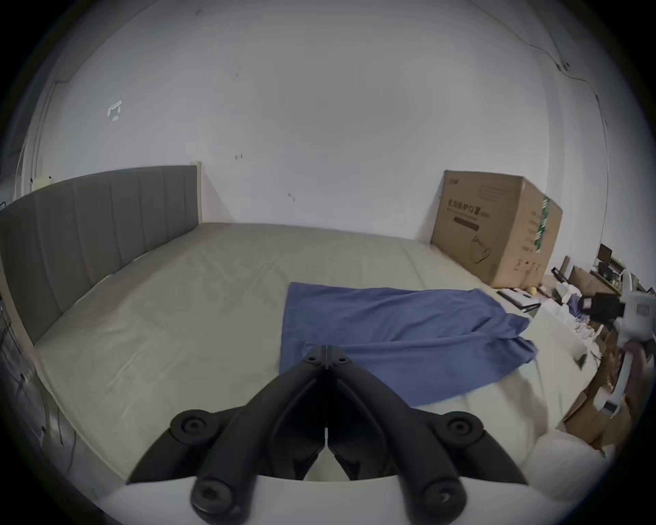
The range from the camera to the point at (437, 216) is 113.0 cm.
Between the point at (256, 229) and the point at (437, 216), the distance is 112.3 cm.
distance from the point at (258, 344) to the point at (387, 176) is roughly 108.7 cm
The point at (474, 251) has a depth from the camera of 78.2 cm.
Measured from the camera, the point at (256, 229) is 98.1 cm away.
